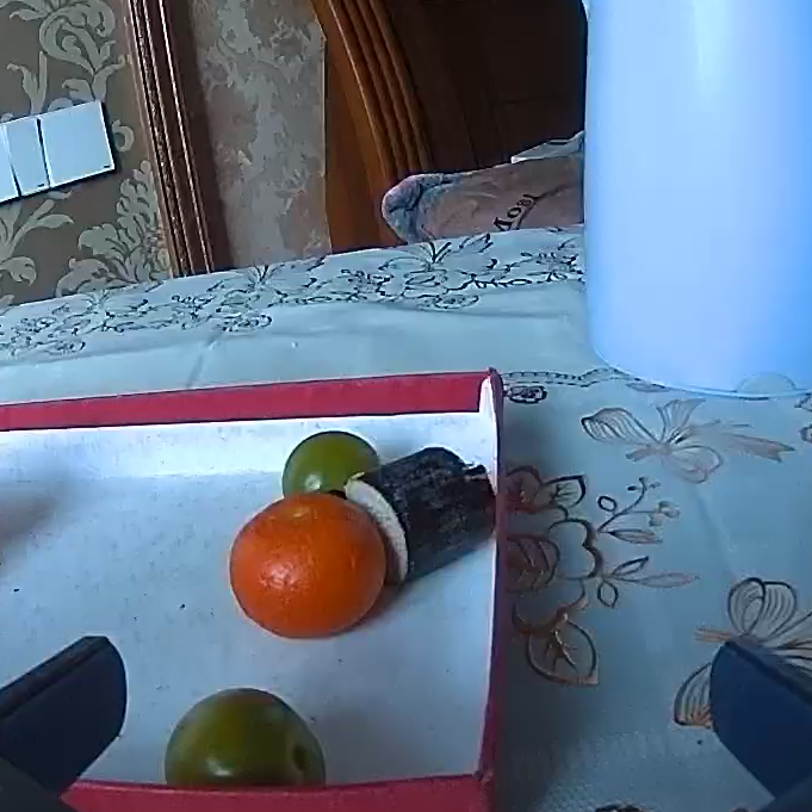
Query: Photographed from the same distance, which would take up more pixels in the image, the orange at x=308, y=564 or the pale blue kettle?
Result: the pale blue kettle
Query: Which would you need a smaller bag to carry, the pale blue kettle or the orange at x=308, y=564?
Result: the orange
Query: If you trim the photo inward from its right edge, which gets cut off first, the orange at x=308, y=564 or the pale blue kettle?
Result: the pale blue kettle
Query: If the photo is flipped horizontally, on which side of the orange at x=308, y=564 would the pale blue kettle appear: right or left?
Result: left
Query: If the picture were flipped upside down, would the orange at x=308, y=564 be above the pale blue kettle?
Result: yes
